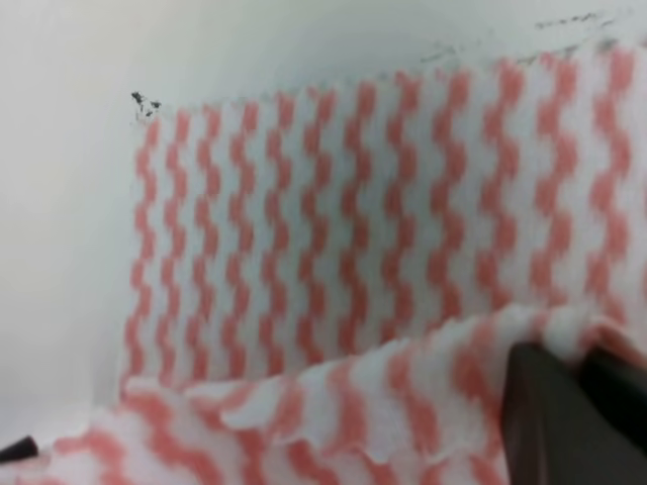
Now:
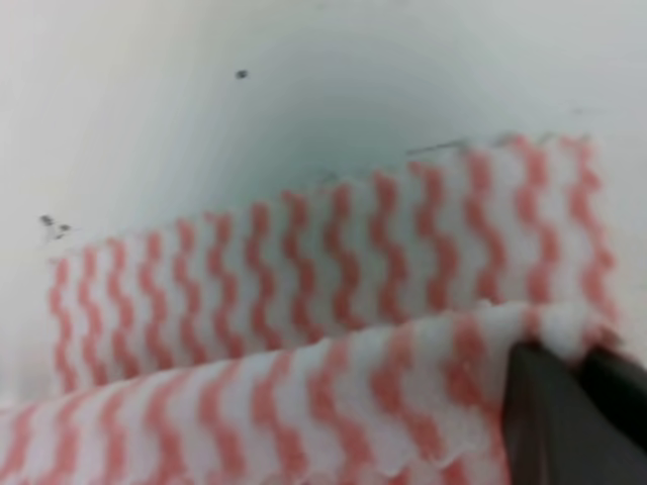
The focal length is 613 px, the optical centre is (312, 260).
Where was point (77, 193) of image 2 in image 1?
[167, 70]
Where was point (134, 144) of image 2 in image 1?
[229, 20]
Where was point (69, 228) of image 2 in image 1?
[159, 105]
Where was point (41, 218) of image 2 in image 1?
[133, 95]
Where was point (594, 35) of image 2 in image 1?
out of view
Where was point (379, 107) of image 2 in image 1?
out of view
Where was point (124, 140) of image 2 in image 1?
[219, 16]
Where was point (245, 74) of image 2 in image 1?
out of view
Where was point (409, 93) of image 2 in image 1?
out of view
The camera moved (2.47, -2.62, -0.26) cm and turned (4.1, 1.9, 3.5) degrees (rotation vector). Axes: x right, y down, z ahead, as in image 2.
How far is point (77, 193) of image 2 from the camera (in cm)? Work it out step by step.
Match in image 1: (167, 70)
Lens distortion: small
Without the rotation = (167, 70) rotated by (-4.1, -1.9, -3.5) degrees = (138, 125)
Shift in y = 125 - 193 = -68 px
Pixels from centre = 125 - 260 = -135 px
Depth = (focal length * move down - pixels from centre * move ahead) / shift = (613 * (-2.62) - (-135) * (-0.26)) / (-68) = (-1606.06 - 35.1) / (-68) = -1641.16 / (-68) = 24.1 cm
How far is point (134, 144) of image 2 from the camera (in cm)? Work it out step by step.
Match in image 1: (229, 20)
Lens distortion: small
Without the rotation = (229, 20) rotated by (-4.1, -1.9, -3.5) degrees = (198, 74)
Shift in y = 74 - 144 = -70 px
Pixels from centre = 74 - 260 = -186 px
Depth = (focal length * move down - pixels from centre * move ahead) / shift = (613 * (-2.62) - (-186) * (-0.26)) / (-70) = (-1606.06 - 48.36) / (-70) = -1654.42 / (-70) = 23.6 cm
